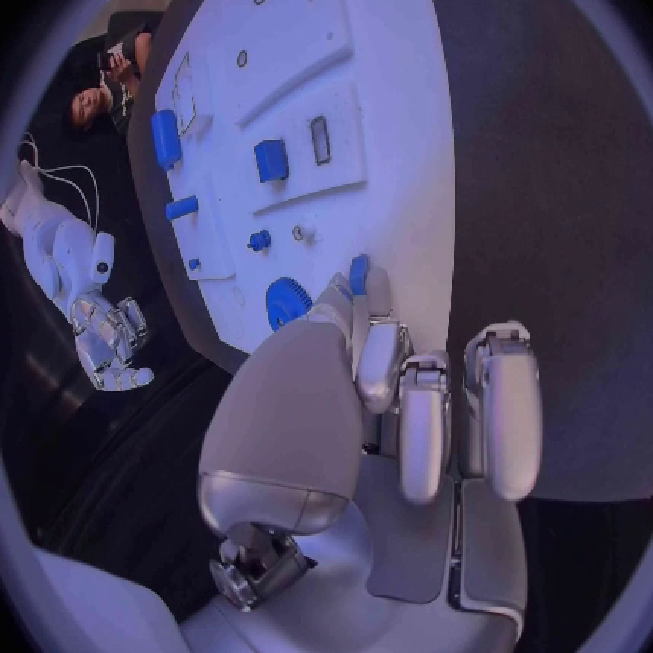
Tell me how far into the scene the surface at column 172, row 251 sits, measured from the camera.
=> 14.2 in
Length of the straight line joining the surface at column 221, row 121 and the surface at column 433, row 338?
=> 10.0 in
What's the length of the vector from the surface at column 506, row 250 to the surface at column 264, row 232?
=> 7.7 in
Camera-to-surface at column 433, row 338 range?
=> 5.5 in
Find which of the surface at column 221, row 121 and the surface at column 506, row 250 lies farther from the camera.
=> the surface at column 221, row 121
